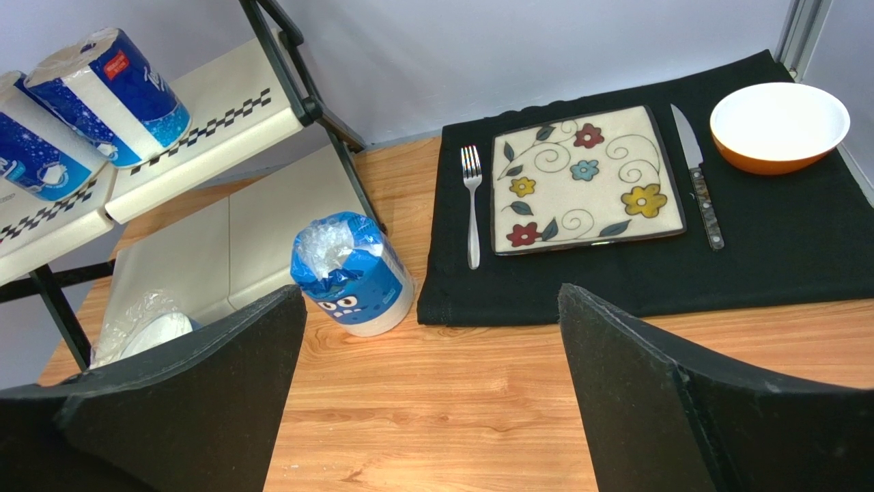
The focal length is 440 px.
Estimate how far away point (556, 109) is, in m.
0.637
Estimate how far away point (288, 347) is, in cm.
13.5
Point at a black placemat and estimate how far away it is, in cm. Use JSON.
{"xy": [796, 217], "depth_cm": 44.0}
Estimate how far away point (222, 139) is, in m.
0.470
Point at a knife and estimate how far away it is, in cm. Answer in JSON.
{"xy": [687, 135], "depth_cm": 54.0}
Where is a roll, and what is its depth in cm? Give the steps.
Position in the image: (98, 84)
Endpoints: (75, 130), (151, 66)
Size in pixels = √((151 − 75)² + (130 − 66)²) = 99 px
True size ≈ 10.2 cm
Depth = focal length × true size / size in pixels = 440 × 10.2 / 99 = 45.3 cm
